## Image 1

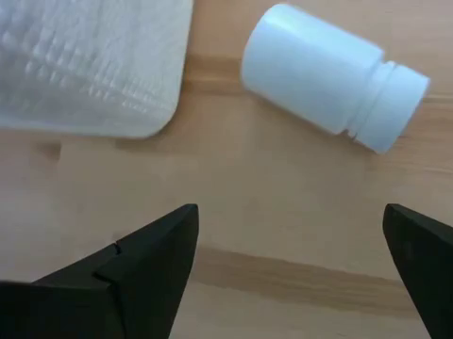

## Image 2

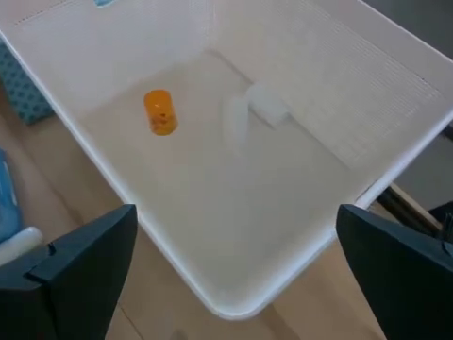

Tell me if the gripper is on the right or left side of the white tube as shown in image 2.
right
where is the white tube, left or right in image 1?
right
